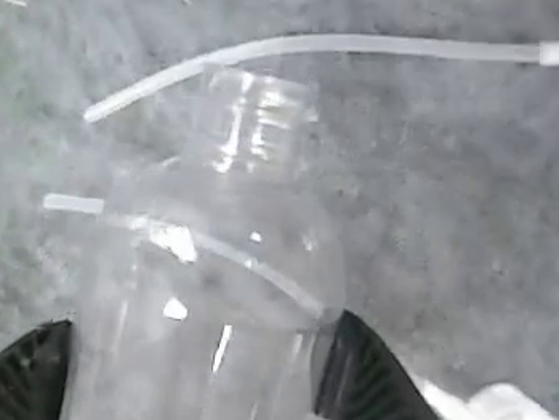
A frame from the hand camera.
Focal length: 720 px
| depth to the point at (53, 334) (cm) | 12 |
| distance from camera to the point at (361, 82) (cm) | 16 |
| the point at (143, 36) distance from viewpoint (cm) | 15 |
| depth of the point at (48, 23) (cm) | 15 |
